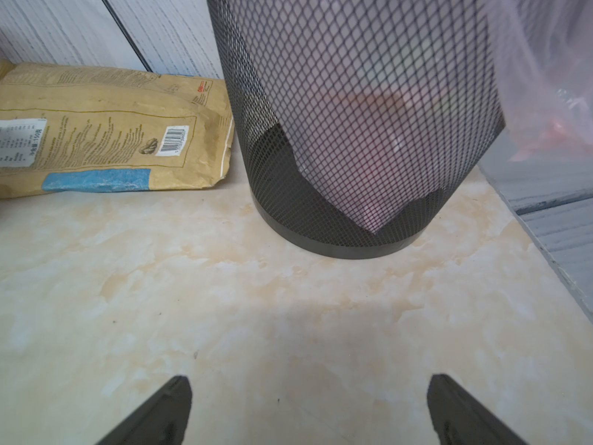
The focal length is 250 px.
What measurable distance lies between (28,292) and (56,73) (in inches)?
9.67

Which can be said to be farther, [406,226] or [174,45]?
[174,45]

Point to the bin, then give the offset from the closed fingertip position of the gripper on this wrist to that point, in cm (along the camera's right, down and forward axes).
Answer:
(342, 216), offset (2.6, -5.7, 7.6)

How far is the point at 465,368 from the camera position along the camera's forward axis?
150 mm

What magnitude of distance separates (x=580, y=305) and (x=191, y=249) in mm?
302

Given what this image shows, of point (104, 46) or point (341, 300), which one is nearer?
point (341, 300)

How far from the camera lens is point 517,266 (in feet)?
0.64

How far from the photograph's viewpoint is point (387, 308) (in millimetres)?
172

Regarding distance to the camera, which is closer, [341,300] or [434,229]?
[341,300]

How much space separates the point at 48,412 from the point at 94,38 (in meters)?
0.34

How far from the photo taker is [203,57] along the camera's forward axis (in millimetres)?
328

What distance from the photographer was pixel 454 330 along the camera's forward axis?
0.538ft

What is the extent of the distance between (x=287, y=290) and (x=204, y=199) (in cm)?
10.9

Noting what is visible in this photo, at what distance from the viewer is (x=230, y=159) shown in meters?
0.25

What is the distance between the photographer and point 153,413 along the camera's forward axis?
71mm

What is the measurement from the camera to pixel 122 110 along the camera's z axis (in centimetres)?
26.2

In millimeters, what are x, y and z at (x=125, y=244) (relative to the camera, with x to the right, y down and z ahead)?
(-130, 16, 198)

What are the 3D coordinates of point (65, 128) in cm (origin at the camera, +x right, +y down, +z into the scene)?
(-21.5, -8.2, 24.9)
